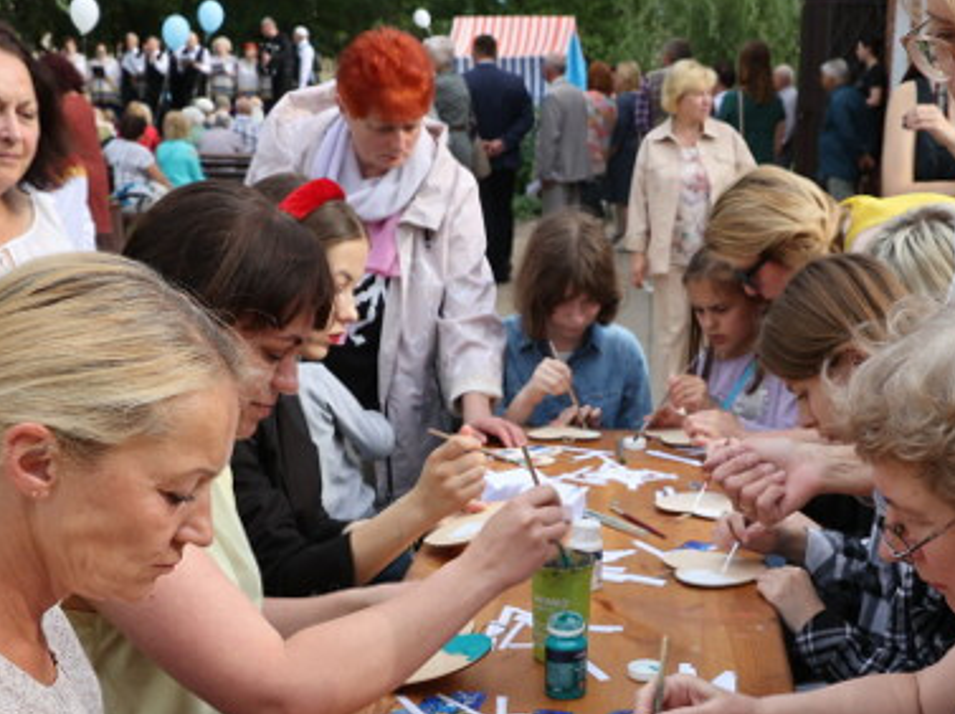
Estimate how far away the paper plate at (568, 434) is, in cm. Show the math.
Endpoints: (526, 433), (601, 437)
Actual size ≈ 26.0 cm
Size in the image = √((601 − 526)² + (437 − 433)²) = 75 px
Focal length ≈ 1330 px
Distance from the camera = focal length × actual size / size in the image = 1330 × 26.0 / 75 = 461.1 cm
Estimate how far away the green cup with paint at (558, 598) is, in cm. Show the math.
Endpoints: (558, 550), (543, 657)
Actual size ≈ 20.9 cm
Size in the image = √((558 − 543)² + (657 − 550)²) = 108 px
Distance from the camera = focal length × actual size / size in the image = 1330 × 20.9 / 108 = 257.4 cm
